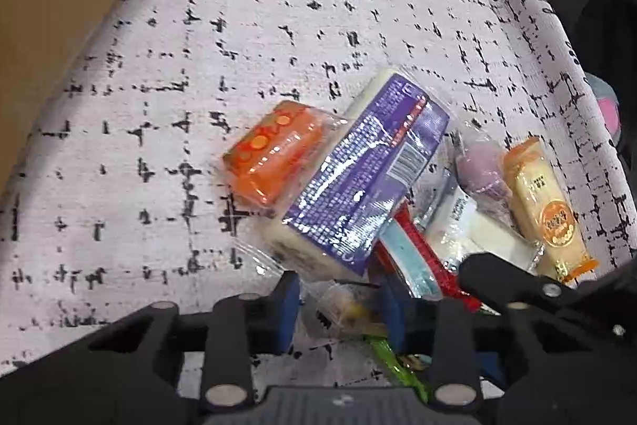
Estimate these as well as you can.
(1) If the orange-red snack packet at pixel (x=270, y=155) drifted to the left in the image and the orange-labelled packet at pixel (x=542, y=209) didn't move, would the two get closer horizontally?
Solution: no
(2) If things can only be pushed leftward in the camera's view, which of the orange-labelled packet at pixel (x=542, y=209) or the orange-red snack packet at pixel (x=270, y=155) should be pushed to widen the gap between them?
Solution: the orange-red snack packet
